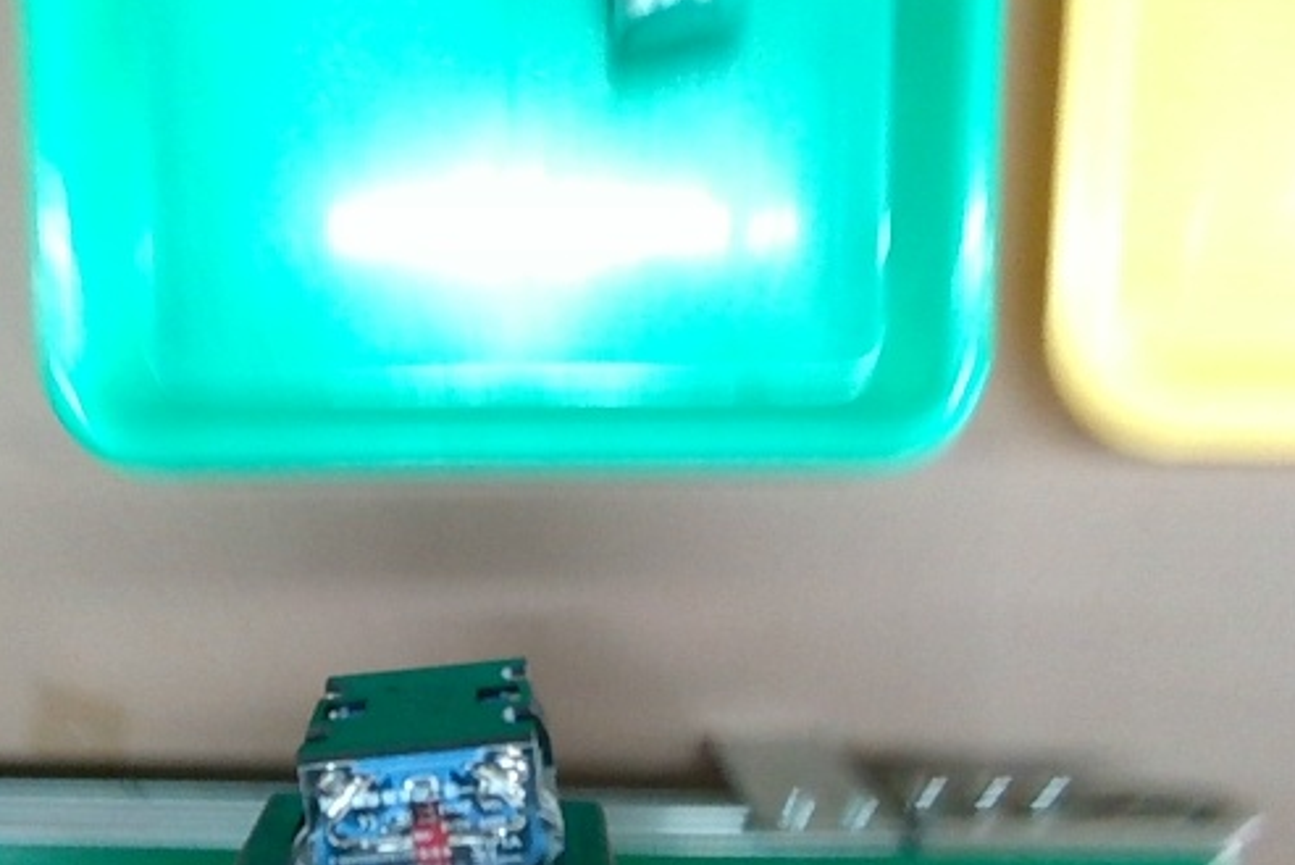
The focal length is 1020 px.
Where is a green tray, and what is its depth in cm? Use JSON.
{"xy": [371, 216], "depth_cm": 28.9}
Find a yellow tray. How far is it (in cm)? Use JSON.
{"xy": [1193, 335], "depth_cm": 28.6}
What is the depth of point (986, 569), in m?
0.296
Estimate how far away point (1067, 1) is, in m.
0.273
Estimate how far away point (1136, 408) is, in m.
0.264
